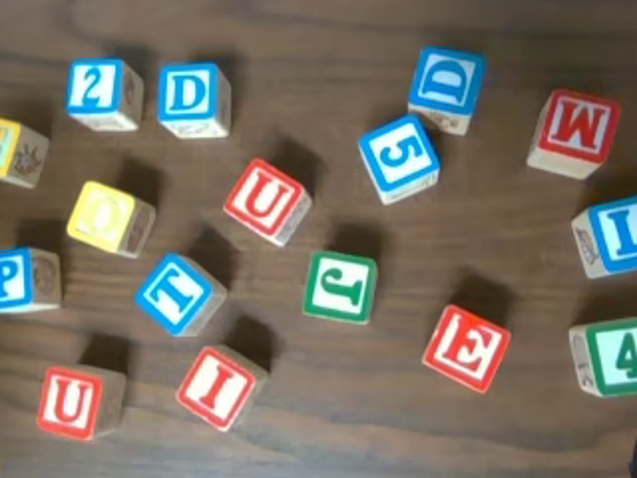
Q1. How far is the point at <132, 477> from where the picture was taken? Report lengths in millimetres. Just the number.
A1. 331

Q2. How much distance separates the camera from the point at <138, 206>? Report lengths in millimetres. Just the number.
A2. 324

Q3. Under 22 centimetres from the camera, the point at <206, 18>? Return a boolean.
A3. false

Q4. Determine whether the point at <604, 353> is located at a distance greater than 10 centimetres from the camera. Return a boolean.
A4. true

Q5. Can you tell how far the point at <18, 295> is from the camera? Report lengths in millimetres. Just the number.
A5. 322

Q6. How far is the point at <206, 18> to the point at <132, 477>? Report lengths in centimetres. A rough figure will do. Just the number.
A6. 25

